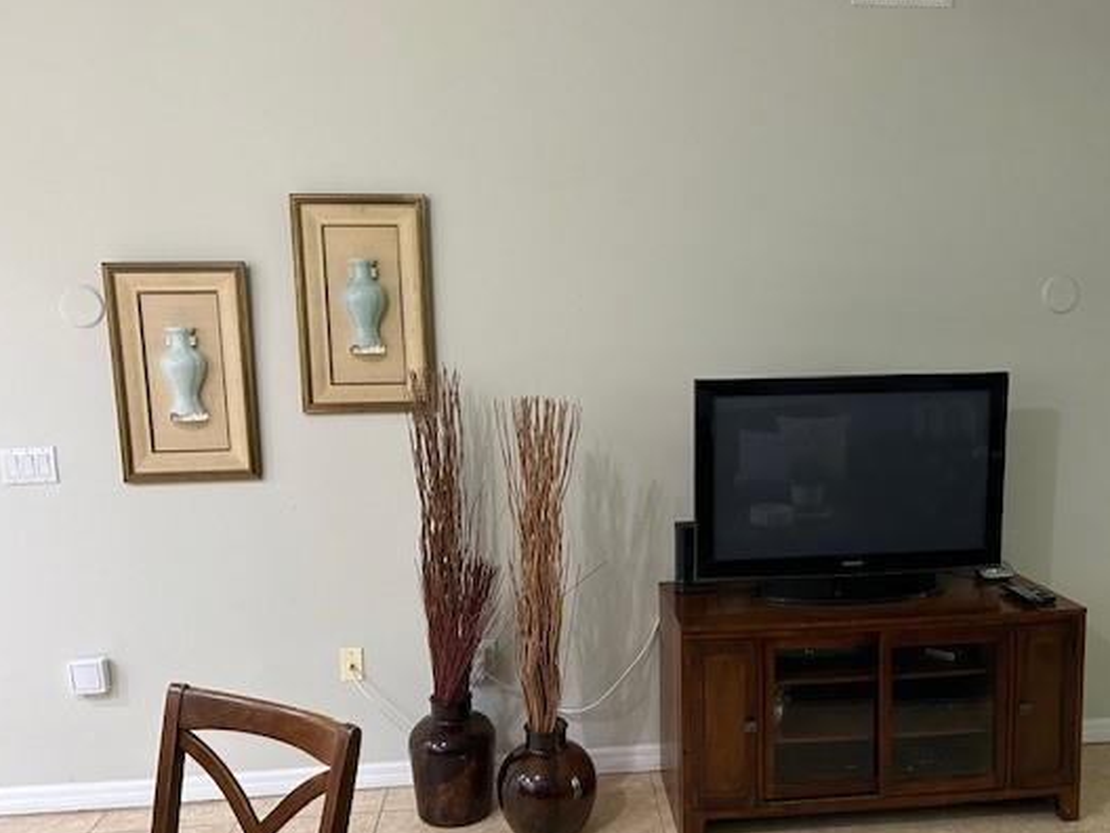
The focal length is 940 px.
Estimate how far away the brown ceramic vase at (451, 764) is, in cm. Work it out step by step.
Edge pixels: (453, 703), (453, 828)
Physical size across the view ≈ 37.0 cm
Size in pixels = 828 - 703 = 125 px
Depth = focal length * physical size / size in pixels = 940 * 37.0 / 125 = 278.2 cm
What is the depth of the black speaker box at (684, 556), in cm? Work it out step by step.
Edge pixels: (684, 520), (685, 585)
Physical size across the view ≈ 20.0 cm
Size in pixels = sqrt((685 - 684)^2 + (585 - 520)^2) = 65 px
Depth = focal length * physical size / size in pixels = 940 * 20.0 / 65 = 289.2 cm
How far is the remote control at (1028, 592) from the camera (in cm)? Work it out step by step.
Edge pixels: (1001, 583), (1054, 604)
Physical size across the view ≈ 17.0 cm
Size in pixels = sqrt((1054 - 1001)^2 + (604 - 583)^2) = 57 px
Depth = focal length * physical size / size in pixels = 940 * 17.0 / 57 = 280.4 cm
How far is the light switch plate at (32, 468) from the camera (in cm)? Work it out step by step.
Edge pixels: (0, 468), (58, 465)
Physical size across the view ≈ 17.8 cm
Size in pixels = sqrt((58 - 0)^2 + (468 - 465)^2) = 58 px
Depth = focal length * physical size / size in pixels = 940 * 17.8 / 58 = 288.5 cm
